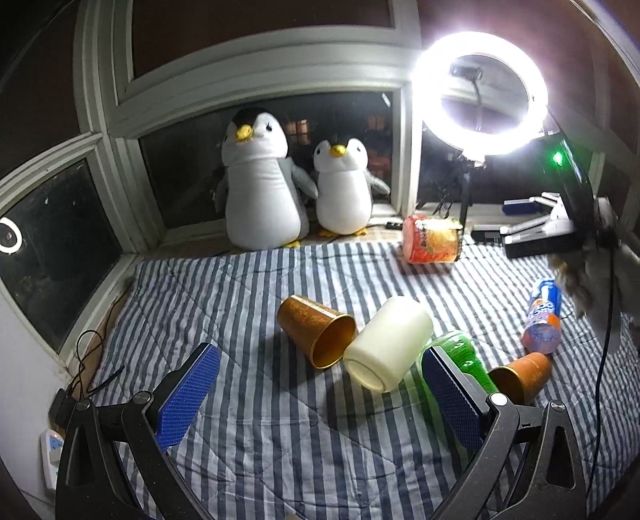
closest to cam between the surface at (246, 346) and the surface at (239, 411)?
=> surface at (239, 411)
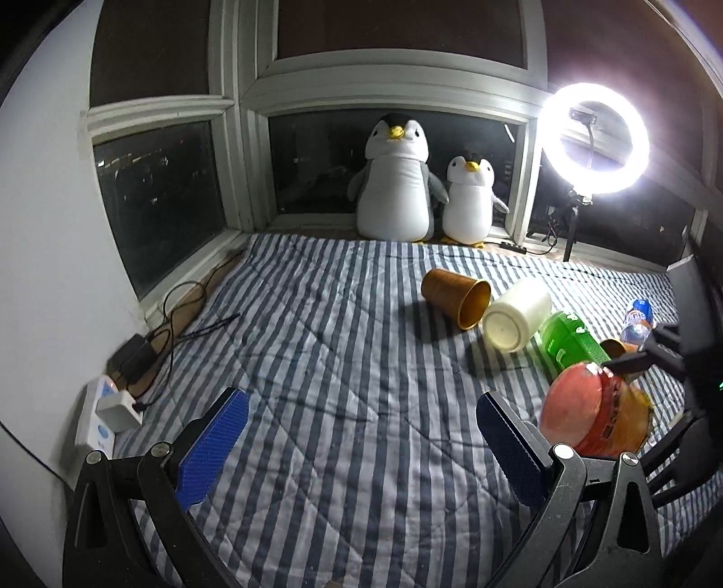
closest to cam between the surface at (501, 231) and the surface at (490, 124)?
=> surface at (490, 124)
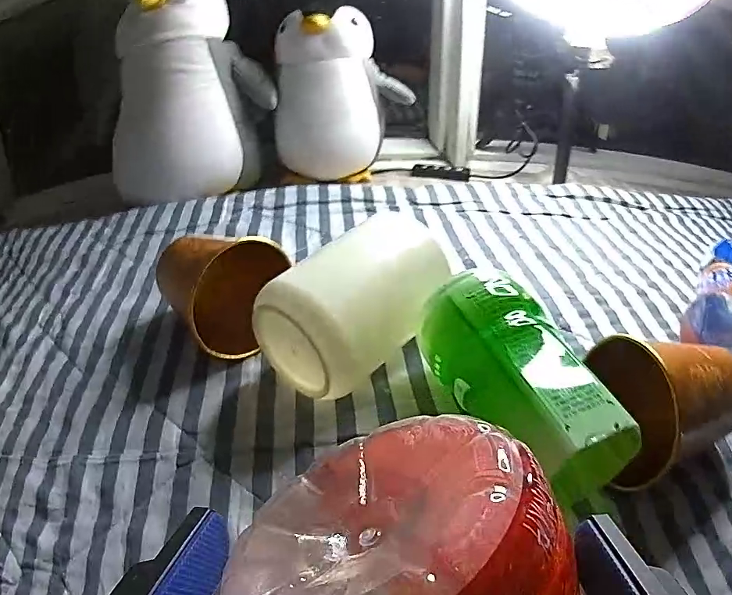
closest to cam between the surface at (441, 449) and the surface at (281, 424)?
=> surface at (441, 449)
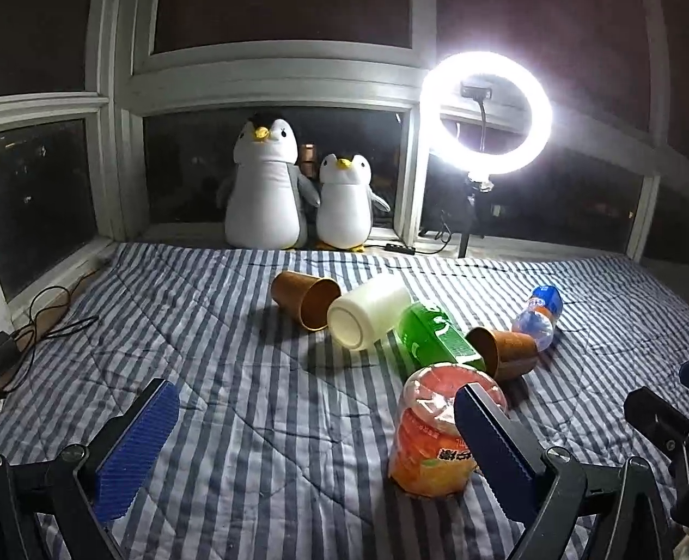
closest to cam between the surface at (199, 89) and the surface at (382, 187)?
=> surface at (199, 89)
